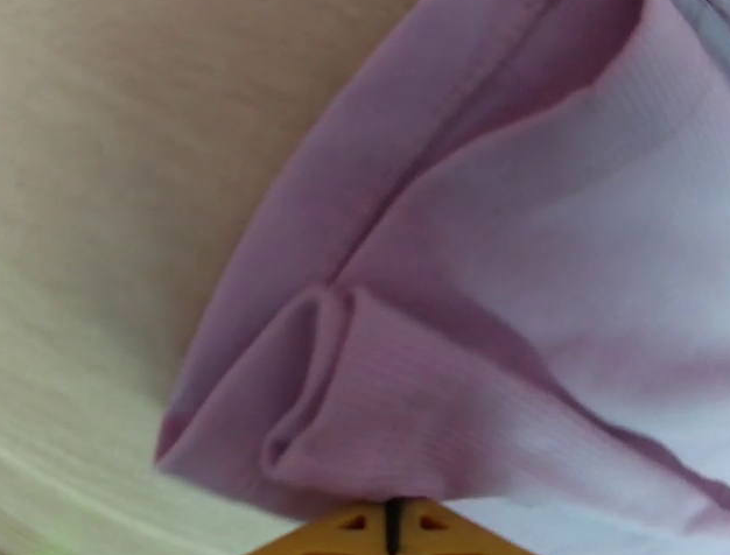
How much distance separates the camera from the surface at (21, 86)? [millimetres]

About 67 mm from the camera.

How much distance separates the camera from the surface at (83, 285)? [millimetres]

About 83 mm from the camera.

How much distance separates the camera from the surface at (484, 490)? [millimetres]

About 93 mm from the camera.

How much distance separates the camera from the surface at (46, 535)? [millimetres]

About 115 mm from the camera.

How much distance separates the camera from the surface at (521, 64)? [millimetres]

About 71 mm from the camera.

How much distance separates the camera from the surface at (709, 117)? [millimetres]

About 68 mm from the camera.

